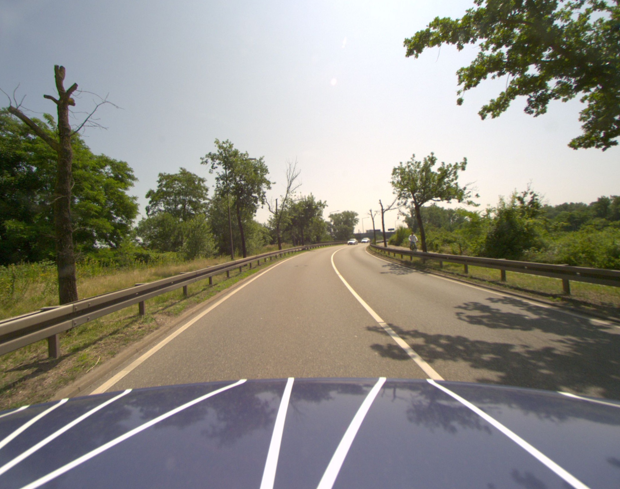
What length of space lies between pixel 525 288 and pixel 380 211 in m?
20.0

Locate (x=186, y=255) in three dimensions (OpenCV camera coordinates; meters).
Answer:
(-12.28, 1.05, 25.85)

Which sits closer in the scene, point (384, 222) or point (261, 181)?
point (261, 181)

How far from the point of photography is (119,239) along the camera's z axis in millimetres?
19332

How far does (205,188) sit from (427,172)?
33092 millimetres

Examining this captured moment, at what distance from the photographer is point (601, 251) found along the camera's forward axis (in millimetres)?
9697

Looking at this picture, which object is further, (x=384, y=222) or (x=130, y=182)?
(x=384, y=222)

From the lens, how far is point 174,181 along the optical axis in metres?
39.0

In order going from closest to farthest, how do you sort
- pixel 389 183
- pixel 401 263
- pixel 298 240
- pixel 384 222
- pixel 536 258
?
pixel 536 258
pixel 401 263
pixel 389 183
pixel 384 222
pixel 298 240

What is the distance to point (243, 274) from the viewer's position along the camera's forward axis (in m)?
12.6

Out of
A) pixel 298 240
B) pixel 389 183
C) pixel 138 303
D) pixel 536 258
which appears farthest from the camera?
pixel 298 240

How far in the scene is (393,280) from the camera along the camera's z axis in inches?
427

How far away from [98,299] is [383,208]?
24462 millimetres

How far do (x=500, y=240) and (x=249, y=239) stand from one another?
76.0ft

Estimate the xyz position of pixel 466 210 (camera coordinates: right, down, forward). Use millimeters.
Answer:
(11574, -2528, 21137)

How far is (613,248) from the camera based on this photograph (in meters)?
9.41

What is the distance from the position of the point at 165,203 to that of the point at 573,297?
142 ft

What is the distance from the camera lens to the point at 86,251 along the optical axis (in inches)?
696

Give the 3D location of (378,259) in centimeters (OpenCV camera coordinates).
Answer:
(505, 116, 2071)

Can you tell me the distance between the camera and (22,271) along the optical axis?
504 inches

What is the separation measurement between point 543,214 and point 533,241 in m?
6.47

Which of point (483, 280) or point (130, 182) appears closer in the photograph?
point (483, 280)

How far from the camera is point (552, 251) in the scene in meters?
12.9
